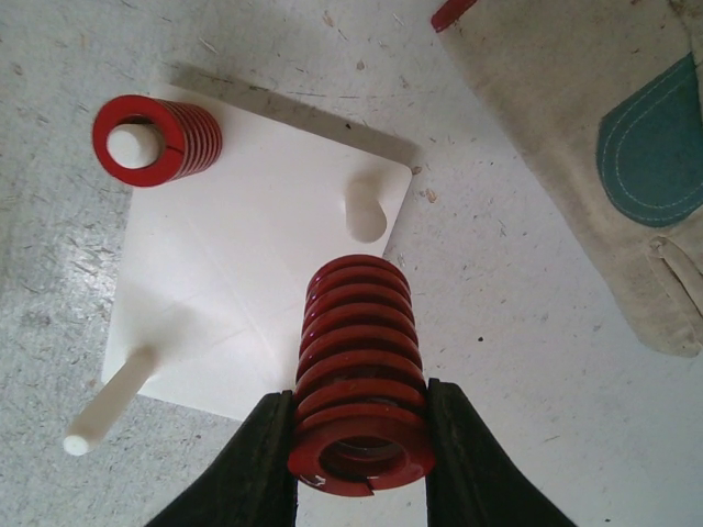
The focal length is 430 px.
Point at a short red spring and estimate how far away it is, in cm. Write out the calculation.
Pixel: (155, 136)
Edge pixels: (157, 99), (157, 183)
Size in the image = 183 - 99 = 84 px
True size ~ 2.7 cm
Depth = focal length * true size / size in the image = 430 * 2.7 / 84 = 13.8 cm
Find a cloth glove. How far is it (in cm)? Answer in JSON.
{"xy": [571, 144], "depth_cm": 19.6}
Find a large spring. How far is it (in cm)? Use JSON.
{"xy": [357, 331], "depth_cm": 9.4}
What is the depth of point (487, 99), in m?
0.192
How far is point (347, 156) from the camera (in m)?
0.204
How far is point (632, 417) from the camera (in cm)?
26.2
